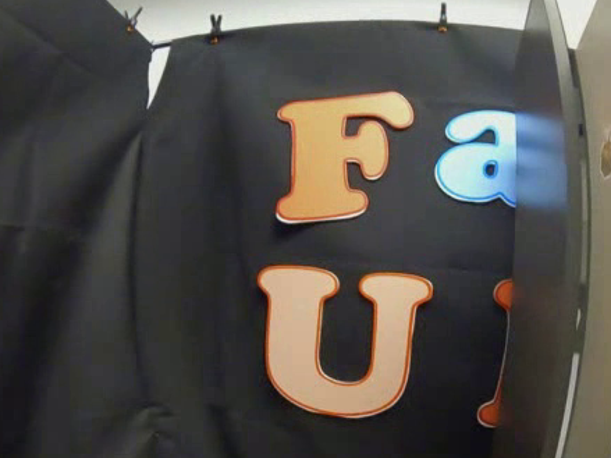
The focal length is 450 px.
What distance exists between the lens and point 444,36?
3.405 ft

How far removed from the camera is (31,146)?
760mm

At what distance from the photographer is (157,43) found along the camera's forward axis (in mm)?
1295

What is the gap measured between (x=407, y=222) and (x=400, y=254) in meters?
0.077

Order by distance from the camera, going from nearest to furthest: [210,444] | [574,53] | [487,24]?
1. [574,53]
2. [210,444]
3. [487,24]

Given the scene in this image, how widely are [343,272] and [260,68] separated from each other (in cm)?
66.5

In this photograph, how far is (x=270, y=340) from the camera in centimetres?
89.2

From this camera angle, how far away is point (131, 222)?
1.014 m

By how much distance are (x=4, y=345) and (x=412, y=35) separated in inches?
46.96

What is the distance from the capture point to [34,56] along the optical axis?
772 mm

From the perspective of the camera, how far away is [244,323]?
0.933 m

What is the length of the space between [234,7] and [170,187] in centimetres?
76.3

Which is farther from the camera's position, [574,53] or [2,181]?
[2,181]

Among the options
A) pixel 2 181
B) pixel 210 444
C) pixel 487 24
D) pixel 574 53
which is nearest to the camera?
pixel 574 53

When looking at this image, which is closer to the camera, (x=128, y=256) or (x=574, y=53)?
(x=574, y=53)

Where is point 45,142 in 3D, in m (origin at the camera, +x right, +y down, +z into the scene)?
(-0.537, -0.229, 0.799)

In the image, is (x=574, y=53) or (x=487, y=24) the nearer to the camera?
(x=574, y=53)

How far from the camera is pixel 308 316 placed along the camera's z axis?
88.3 cm

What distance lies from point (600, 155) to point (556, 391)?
0.959 feet

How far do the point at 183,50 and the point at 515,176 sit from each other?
1009mm

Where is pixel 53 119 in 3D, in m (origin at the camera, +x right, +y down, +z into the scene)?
(-0.541, -0.295, 0.828)

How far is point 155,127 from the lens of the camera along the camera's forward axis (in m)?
1.120

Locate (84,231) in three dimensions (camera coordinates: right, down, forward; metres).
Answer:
(-0.472, -0.014, 0.873)
